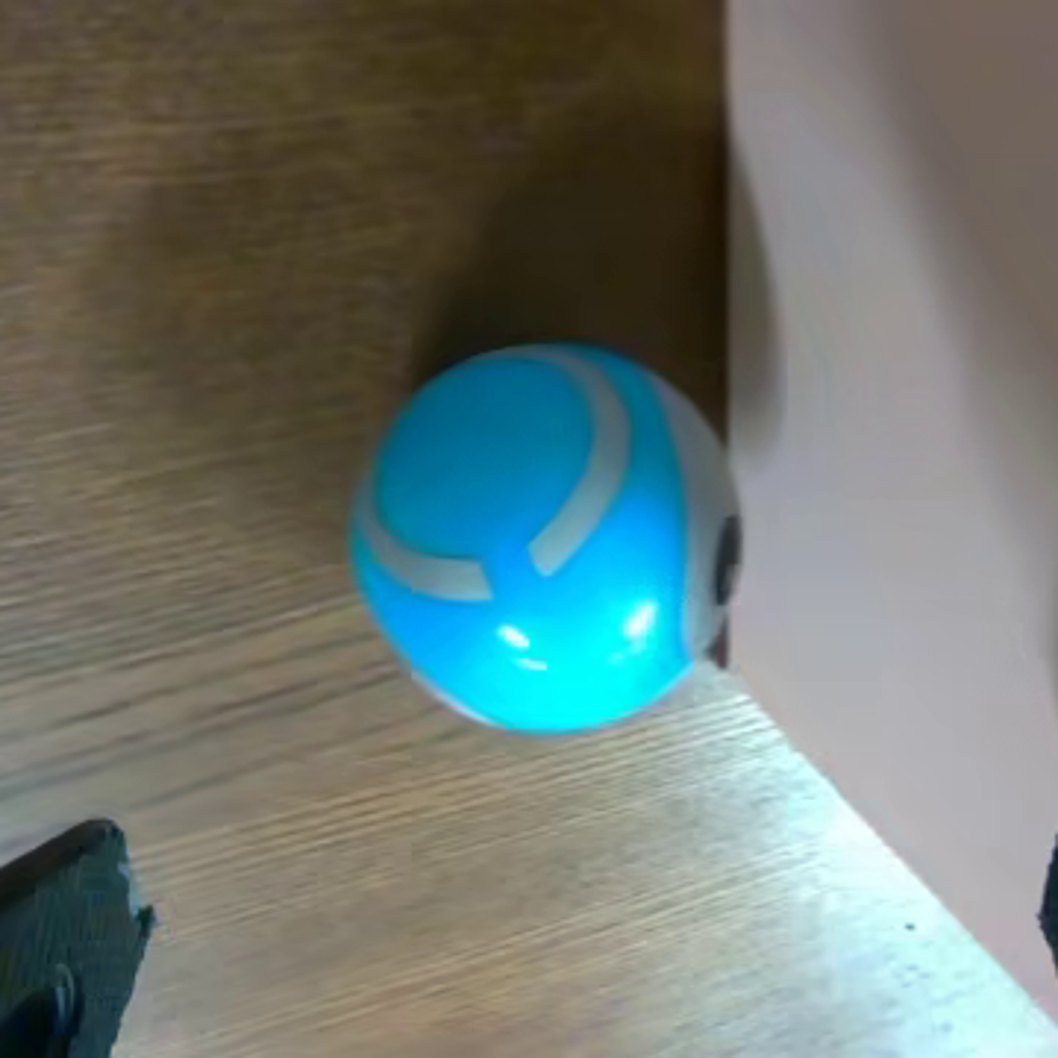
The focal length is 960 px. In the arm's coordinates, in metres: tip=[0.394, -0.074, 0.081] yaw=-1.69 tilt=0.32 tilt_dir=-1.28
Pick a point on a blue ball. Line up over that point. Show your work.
Blue ball: at (545, 512)
Spot straight below the gripper: (509, 686)
Gap right in the picture ≈ 0.006 m
Gap up in the picture ≈ 0.024 m
Picture right, in the arm's axes = (cos(yaw), sin(yaw)) = (cos(-1.69), sin(-1.69)) = (-0.119, -0.993)
Picture up, in the arm's axes = (-sin(yaw), cos(yaw)) = (0.993, -0.119)
Move = gap right × picture right + gap up × picture up = 0.006 × (-0.119, -0.993) + 0.024 × (0.993, -0.119) = (0.023, -0.009) m
New position = tip + move = (0.394, -0.074) + (0.023, -0.009) = (0.417, -0.083) m
Length of the move = √(0.023² + (-0.009)²) = 0.025 m
Lined up already (within 0.02 m)? 0.025 ≥ 0.02, so no
